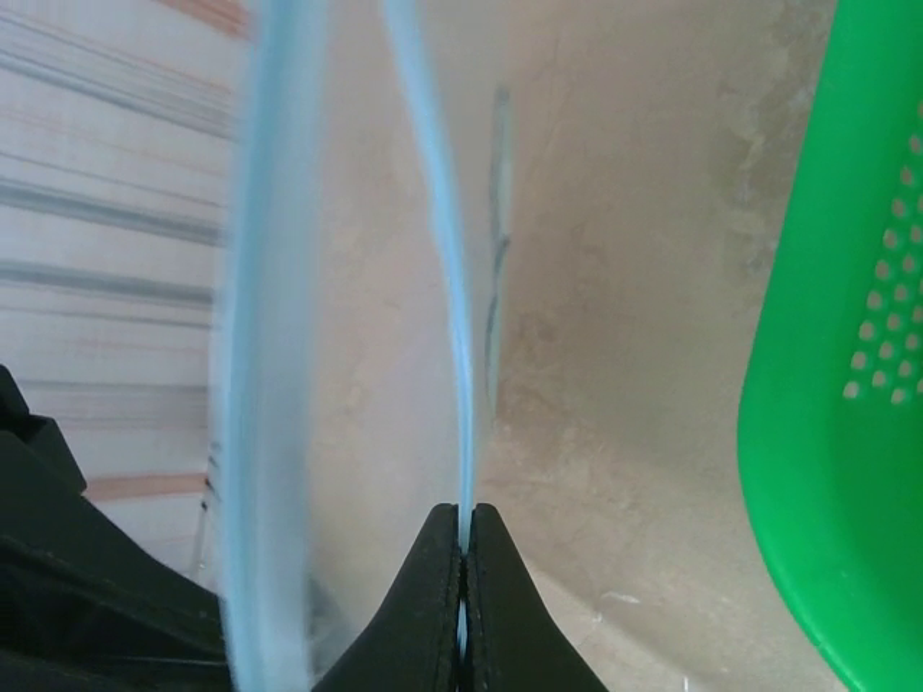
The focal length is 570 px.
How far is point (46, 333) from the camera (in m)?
0.56
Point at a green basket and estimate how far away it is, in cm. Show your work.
Pixel: (831, 407)
Endpoints: (830, 41), (830, 662)
Apparent span = 662 − 41 = 621 px
Actual span ≈ 13.7 cm
Distance = focal length × actual span / apparent span = 570 × 13.7 / 621 = 12.6 cm
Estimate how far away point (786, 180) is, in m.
0.22
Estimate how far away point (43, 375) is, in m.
0.56
